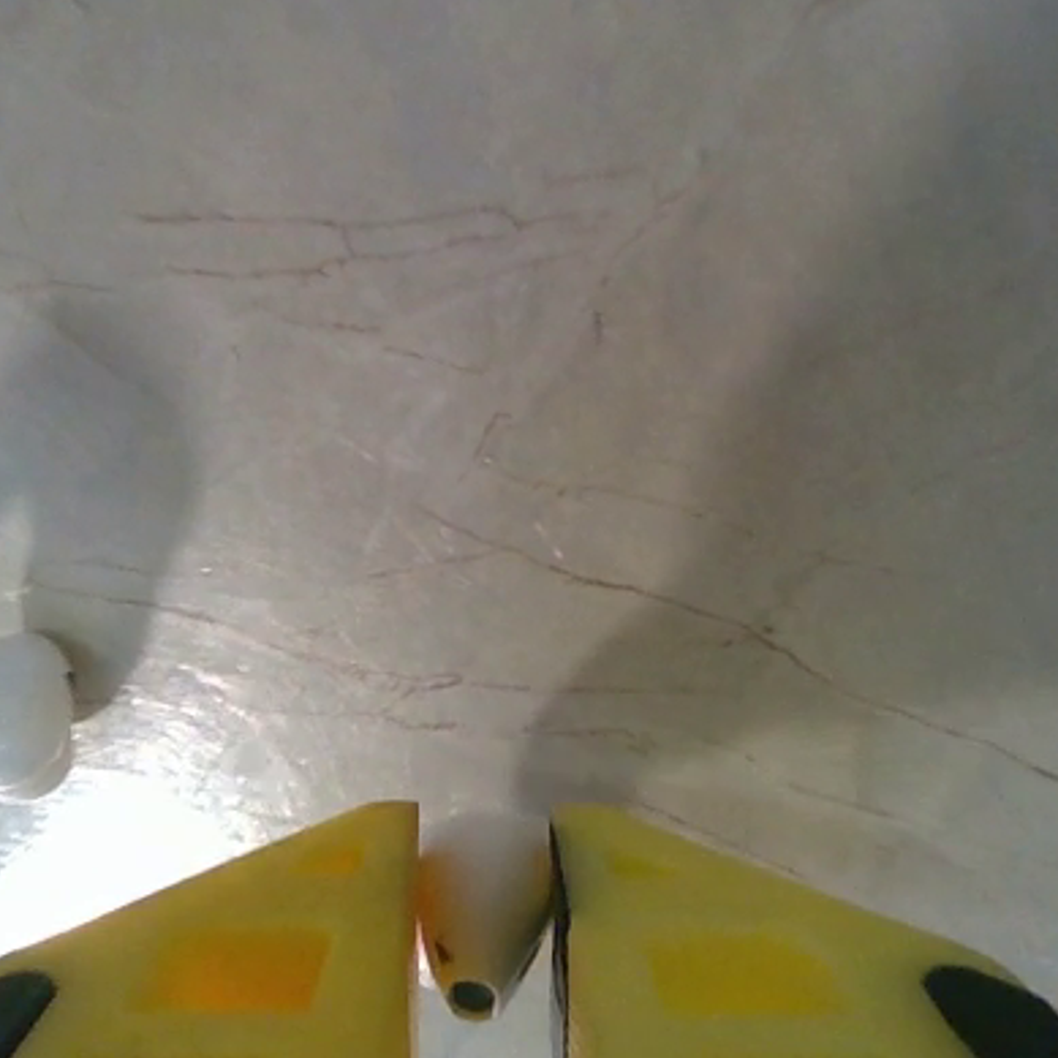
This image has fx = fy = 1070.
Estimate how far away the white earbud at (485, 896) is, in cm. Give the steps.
True span ~ 1.7 cm
Edge pixels: (485, 811), (485, 1018)
Apparent span = 1018 - 811 = 207 px
Depth = focal length * true span / apparent span = 1070 * 1.7 / 207 = 8.8 cm
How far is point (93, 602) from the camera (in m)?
0.111
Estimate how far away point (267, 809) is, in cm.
12.0
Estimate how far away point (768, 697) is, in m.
0.085
